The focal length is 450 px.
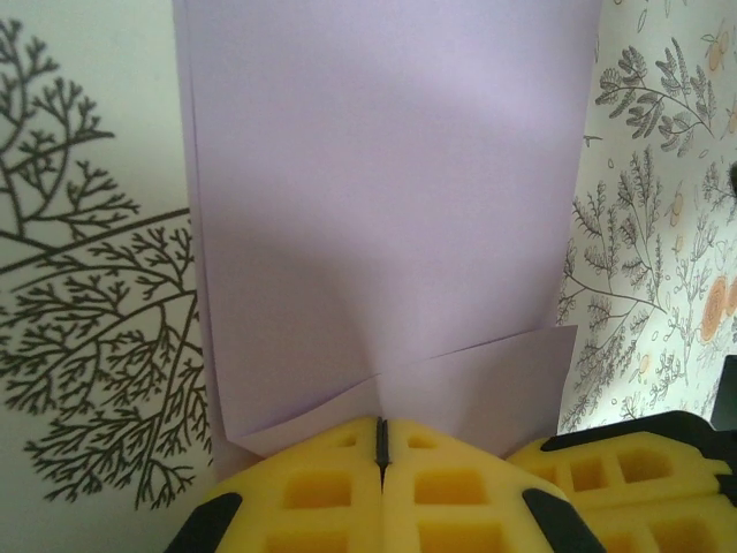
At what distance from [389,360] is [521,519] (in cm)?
4.3

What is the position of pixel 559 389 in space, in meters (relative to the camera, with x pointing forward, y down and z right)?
(0.145, 0.037, 0.061)

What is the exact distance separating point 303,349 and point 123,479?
3.3 centimetres

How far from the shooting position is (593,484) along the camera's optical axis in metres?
0.106

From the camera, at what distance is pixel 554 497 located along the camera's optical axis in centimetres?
6.2

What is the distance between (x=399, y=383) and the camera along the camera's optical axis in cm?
9.8

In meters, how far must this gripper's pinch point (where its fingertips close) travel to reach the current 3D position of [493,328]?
0.043

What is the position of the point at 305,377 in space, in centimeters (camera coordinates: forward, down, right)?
(8.2, 1.8, -1.2)

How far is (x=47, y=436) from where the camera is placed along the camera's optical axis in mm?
57

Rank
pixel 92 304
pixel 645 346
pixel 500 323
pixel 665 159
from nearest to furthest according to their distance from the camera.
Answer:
1. pixel 92 304
2. pixel 500 323
3. pixel 665 159
4. pixel 645 346

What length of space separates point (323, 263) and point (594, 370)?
5.03 inches

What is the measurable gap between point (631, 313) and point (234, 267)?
16.3 cm

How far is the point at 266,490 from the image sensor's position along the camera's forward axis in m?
0.065

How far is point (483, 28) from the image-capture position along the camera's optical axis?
0.094 metres

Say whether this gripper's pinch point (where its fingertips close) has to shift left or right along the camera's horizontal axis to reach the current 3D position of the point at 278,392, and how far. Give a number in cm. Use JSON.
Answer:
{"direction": "left", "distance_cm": 1.8}

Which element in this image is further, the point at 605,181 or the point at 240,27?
the point at 605,181

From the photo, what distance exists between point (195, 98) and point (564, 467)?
10.9 centimetres

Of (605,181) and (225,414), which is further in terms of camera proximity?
(605,181)

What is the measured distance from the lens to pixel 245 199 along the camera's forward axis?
2.69 inches

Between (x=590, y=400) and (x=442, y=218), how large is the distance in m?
0.112

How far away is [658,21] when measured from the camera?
0.142m

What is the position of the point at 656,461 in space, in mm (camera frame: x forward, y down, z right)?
(100, 42, 64)

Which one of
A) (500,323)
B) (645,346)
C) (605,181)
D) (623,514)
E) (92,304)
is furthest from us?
(645,346)

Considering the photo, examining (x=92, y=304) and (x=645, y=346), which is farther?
(x=645, y=346)

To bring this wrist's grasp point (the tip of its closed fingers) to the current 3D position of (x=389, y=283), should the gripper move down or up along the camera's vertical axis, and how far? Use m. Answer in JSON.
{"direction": "up", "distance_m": 0.033}

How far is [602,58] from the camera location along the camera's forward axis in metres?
0.126

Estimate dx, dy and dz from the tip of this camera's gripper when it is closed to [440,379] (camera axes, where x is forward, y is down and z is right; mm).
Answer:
(13, -10, 14)
